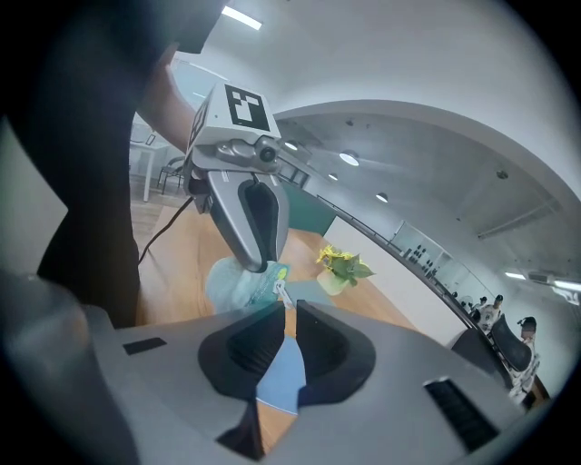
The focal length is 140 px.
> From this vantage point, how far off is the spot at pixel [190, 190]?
13.0 centimeters
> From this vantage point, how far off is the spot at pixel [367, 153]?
347.6 centimeters
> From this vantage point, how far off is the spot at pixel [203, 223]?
47.8 centimeters
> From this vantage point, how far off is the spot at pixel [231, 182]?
12.3 centimeters
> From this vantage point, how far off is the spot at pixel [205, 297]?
25.7 centimeters
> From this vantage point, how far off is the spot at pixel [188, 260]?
31.1 centimeters
